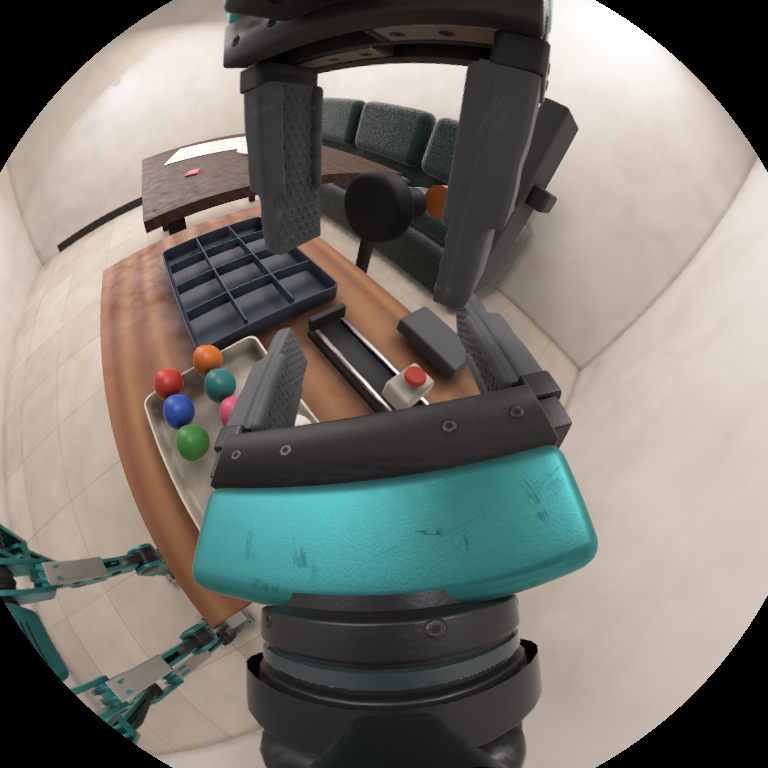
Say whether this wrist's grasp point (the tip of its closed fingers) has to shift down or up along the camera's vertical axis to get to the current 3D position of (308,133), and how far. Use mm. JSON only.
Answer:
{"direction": "up", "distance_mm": 68}

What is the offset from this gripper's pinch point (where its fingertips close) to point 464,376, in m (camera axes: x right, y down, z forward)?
(0.105, 0.023, 0.167)

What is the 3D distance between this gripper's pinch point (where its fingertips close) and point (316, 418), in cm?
10.9

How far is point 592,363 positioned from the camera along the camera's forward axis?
1573 millimetres

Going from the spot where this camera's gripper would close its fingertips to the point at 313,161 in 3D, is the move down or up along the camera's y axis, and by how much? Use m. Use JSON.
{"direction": "up", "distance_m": 0.060}

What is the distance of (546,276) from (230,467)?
7.032ft

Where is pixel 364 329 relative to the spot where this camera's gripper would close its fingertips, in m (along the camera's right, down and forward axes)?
(-0.019, -0.034, 0.168)

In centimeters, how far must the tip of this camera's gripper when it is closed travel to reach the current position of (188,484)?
20.8

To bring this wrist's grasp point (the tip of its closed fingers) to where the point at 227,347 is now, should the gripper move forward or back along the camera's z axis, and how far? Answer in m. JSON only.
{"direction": "forward", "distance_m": 0.085}

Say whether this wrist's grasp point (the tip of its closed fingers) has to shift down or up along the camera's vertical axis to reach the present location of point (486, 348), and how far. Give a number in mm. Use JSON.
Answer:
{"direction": "down", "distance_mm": 18}

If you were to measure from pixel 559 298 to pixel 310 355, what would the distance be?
2017mm

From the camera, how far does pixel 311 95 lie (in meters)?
0.055

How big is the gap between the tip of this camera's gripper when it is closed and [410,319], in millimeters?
162

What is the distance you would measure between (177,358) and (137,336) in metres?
0.090

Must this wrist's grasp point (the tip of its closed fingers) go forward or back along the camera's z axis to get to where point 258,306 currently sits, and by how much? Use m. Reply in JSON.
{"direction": "forward", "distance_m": 0.145}

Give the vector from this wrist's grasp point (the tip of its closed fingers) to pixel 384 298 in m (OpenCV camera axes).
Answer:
(0.006, -0.088, 0.207)

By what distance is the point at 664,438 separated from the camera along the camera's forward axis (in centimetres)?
45.4

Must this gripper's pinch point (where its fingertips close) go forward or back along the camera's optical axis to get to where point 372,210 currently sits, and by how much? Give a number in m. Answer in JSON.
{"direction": "back", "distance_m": 0.069}

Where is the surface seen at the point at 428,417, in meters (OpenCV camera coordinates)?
(0.011, 0.008, 0.065)

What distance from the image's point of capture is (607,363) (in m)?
1.290
